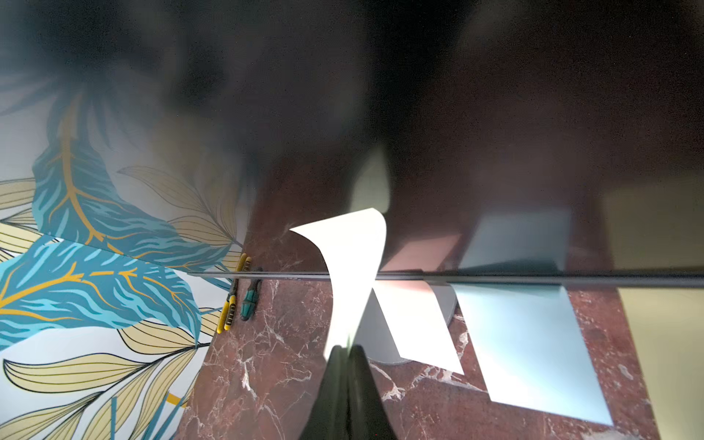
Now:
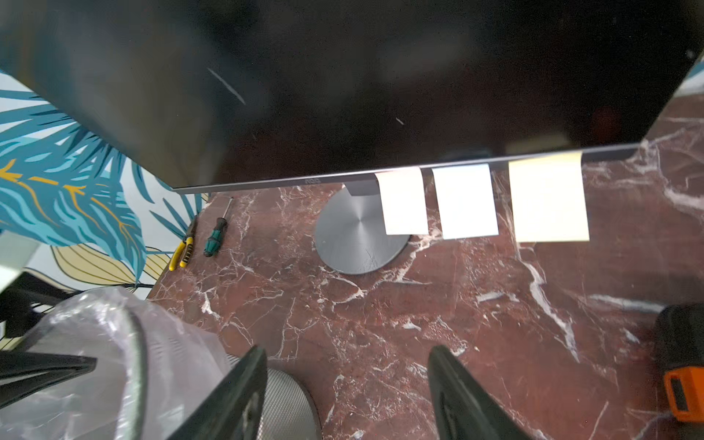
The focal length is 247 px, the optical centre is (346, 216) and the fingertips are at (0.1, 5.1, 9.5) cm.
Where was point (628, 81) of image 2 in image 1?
out of view
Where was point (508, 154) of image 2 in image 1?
[613, 271]
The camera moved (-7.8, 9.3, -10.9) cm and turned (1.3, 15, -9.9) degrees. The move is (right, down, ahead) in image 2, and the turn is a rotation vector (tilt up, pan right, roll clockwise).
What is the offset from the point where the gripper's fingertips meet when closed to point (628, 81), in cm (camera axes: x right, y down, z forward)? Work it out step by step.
Match in image 1: out of view, so can't triangulate
Estimated depth ≈ 16.0 cm
Right of the camera ≈ 18.4 cm
Down from the camera ≈ -8.2 cm
Offset = (right, down, depth) - fingertips = (18.4, -8.2, 16.0) - (0.1, 5.1, 9.5) = (18.3, -13.3, 6.5) cm
Between the fingers? no
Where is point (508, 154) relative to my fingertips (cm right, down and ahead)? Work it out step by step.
Match in image 1: (613, 271)
Lens distortion: small
With the camera's turn undone = (613, 271) rotated by (-1.3, -15, 9.9) degrees = (493, 297)
Disparity in y = 297 - 154 = 143 px
Pixels from centre = 297 - 216 = 81 px
Depth = (focal length × move down - pixels from centre × move ahead) / disparity = (247 × 9.3 - 81 × (-10.9)) / 143 = (2297.1 - (-882.9)) / 143 = 3180 / 143 = 22.2 cm
Right of the camera ≈ 14.6 cm
Down from the camera ≈ -5.1 cm
Offset = (right, down, depth) - fingertips = (14.6, -5.1, 22.2) - (0.1, 5.1, 9.5) = (14.5, -10.2, 12.7) cm
Between the fingers? no
